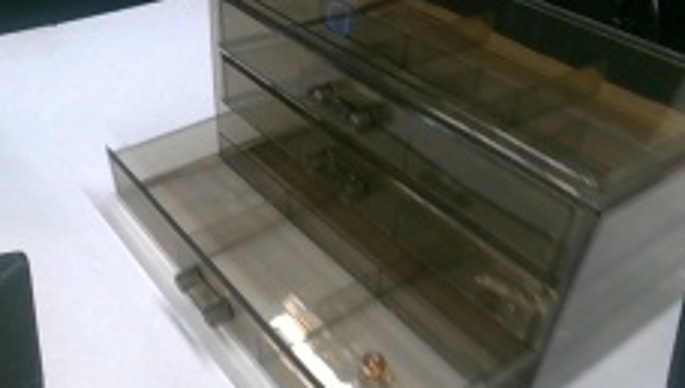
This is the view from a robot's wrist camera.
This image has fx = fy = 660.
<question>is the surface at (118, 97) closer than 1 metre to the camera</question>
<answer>Yes</answer>
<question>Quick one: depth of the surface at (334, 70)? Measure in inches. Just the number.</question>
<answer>11.1</answer>
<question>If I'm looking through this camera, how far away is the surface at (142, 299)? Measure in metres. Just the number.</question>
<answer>0.300</answer>
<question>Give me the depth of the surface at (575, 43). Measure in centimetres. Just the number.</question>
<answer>32.6</answer>
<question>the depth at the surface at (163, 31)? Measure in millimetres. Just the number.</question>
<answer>564</answer>
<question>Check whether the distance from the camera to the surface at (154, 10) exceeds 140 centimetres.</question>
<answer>No</answer>
